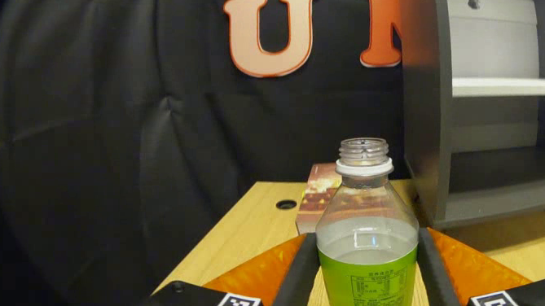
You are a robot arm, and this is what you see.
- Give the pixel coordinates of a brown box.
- x=317, y=195
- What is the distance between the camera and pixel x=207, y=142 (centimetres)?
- 98.5 centimeters.
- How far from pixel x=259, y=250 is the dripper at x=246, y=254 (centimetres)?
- I don't see any dripper in this image.
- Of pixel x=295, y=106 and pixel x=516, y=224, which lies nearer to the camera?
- Pixel x=516, y=224.
